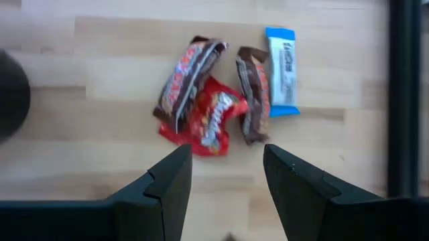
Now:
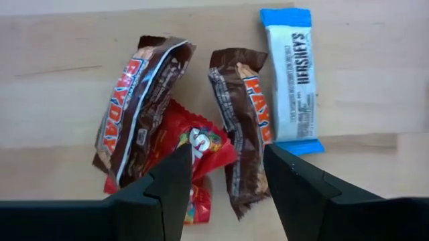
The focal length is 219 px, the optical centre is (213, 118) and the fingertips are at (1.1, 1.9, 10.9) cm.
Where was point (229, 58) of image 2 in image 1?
[247, 52]
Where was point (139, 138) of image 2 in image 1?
[192, 93]
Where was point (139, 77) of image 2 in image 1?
[196, 58]
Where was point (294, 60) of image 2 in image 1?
[284, 57]
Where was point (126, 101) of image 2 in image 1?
[186, 71]
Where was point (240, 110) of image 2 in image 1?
[253, 80]
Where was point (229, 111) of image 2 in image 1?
[246, 81]
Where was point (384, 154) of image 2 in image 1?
[336, 121]
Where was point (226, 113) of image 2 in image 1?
[244, 83]
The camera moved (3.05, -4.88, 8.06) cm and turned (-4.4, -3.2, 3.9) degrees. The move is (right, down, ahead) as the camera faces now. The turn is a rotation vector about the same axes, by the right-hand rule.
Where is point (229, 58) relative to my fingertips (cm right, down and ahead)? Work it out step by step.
Same point in image 1: (247, 52)
Lens distortion: small
With the camera's turn undone = (247, 52) rotated by (4.4, 3.2, -3.9) degrees = (255, 30)
Disparity in y = 30 - 58 = -28 px
Pixels from centre = 30 - 118 = -88 px
Depth = (focal length · move down - pixels from centre · move ahead) / disparity = (219 · (-4.88) - (-88) · 8.06) / (-28) = (-1068.72 - (-709.28)) / (-28) = -359.44 / (-28) = 12.8 cm
Right of the camera = (x - centre x) · depth / focal length = (229 - 213) · 12.8 / 219 = 0.9 cm
Down from the camera = (y - centre y) · depth / focal length = (58 - 118) · 12.8 / 219 = -3.5 cm
From the fingertips = (right, down, depth) - fingertips = (0.9, -3.5, 12.8) - (1.1, 1.9, 10.9) = (-0.2, -5.4, 1.9) cm
Would closing now pinch that exact spot? no
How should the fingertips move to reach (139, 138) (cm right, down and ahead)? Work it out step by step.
Same point in image 1: (192, 93)
Lens distortion: small
With the camera's turn undone = (192, 93) rotated by (4.4, 3.2, -3.9) degrees = (202, 77)
Disparity in x = 202 - 139 = 63 px
Pixels from centre = 202 - 213 = -11 px
Depth = (focal length · move right - pixels from centre · move ahead) / disparity = (219 · 3.05 - (-11) · 8.06) / 63 = (667.95 - (-88.66)) / 63 = 756.61 / 63 = 12.0 cm
Right of the camera = (x - centre x) · depth / focal length = (139 - 213) · 12.0 / 219 = -4.1 cm
Down from the camera = (y - centre y) · depth / focal length = (138 - 118) · 12.0 / 219 = 1.1 cm
From the fingertips = (right, down, depth) - fingertips = (-4.1, 1.1, 12.0) - (1.1, 1.9, 10.9) = (-5.2, -0.8, 1.1) cm
Would closing now pinch that exact spot? no
